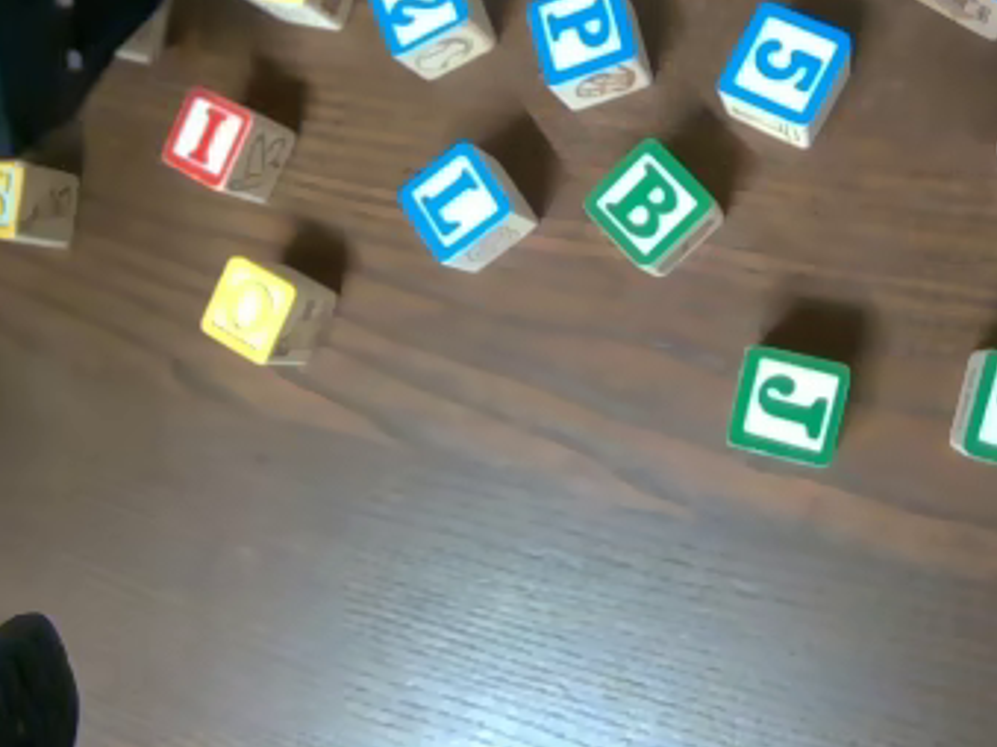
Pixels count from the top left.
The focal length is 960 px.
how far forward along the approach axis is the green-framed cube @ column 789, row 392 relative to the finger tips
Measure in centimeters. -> About 17.0 centimeters
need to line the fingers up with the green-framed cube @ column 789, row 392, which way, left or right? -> Right
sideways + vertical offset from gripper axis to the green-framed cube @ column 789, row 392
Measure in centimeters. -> Right 7.6 centimeters / down 6.3 centimeters
